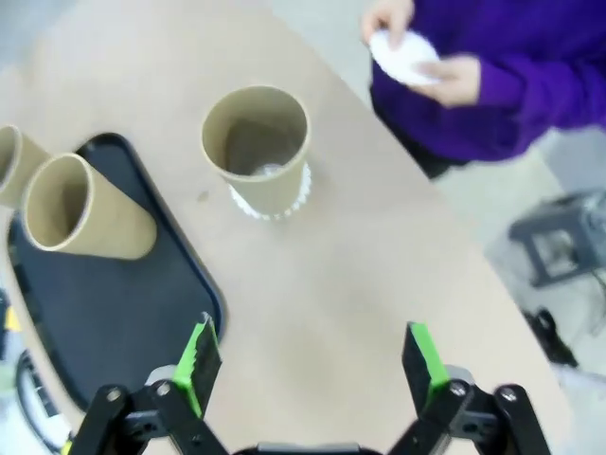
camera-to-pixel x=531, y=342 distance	37.0 centimeters
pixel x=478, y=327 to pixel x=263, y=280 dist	26.5 centimeters
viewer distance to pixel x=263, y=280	38.4 centimeters
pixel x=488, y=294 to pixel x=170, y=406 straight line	39.6 centimeters
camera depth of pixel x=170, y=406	8.5 centimeters
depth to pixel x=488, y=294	38.1 centimeters
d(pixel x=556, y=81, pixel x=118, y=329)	61.1 centimeters
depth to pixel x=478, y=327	37.4 centimeters
